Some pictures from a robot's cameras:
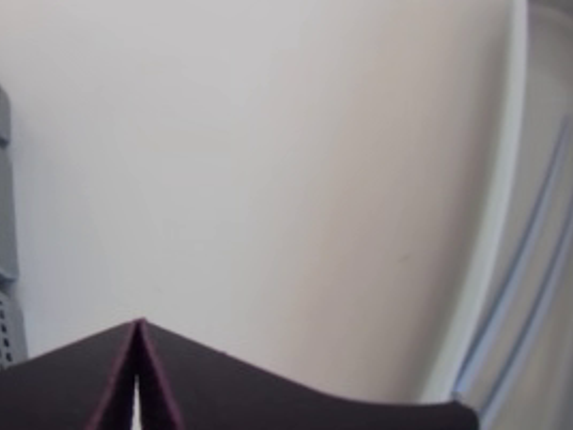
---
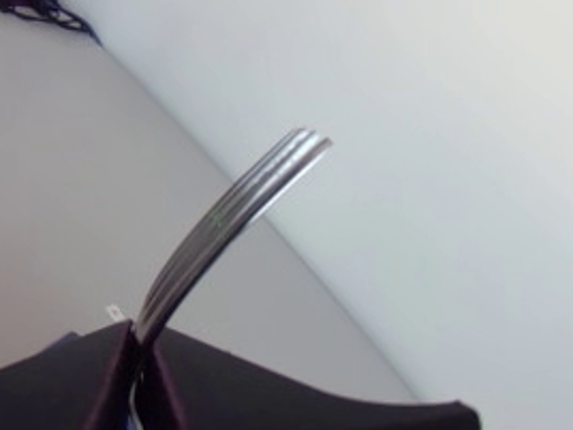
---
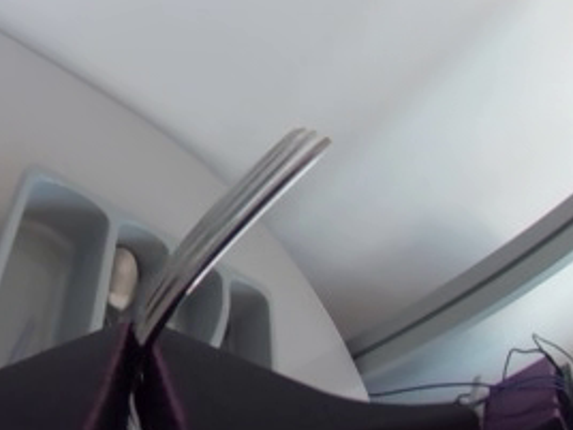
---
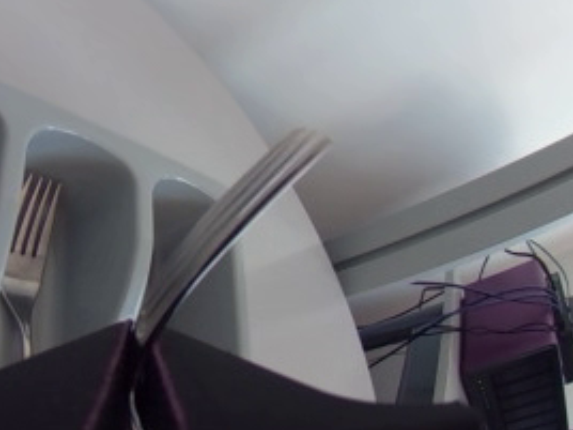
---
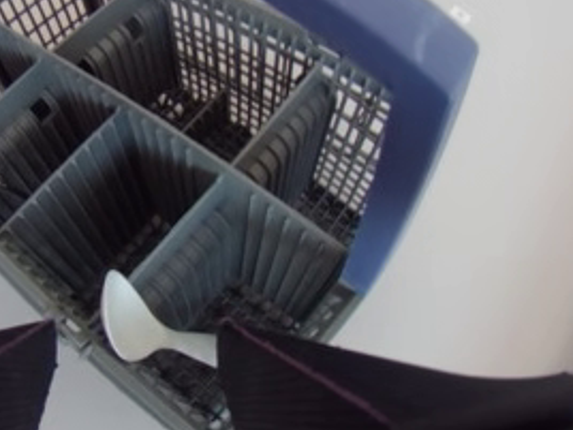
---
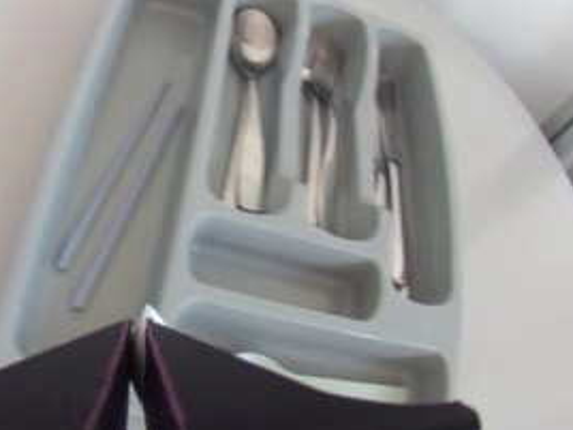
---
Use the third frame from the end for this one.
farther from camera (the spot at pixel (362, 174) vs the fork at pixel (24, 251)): The spot at pixel (362, 174).
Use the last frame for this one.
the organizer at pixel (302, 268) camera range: 31.6 cm.
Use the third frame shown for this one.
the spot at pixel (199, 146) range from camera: 69.9 cm.
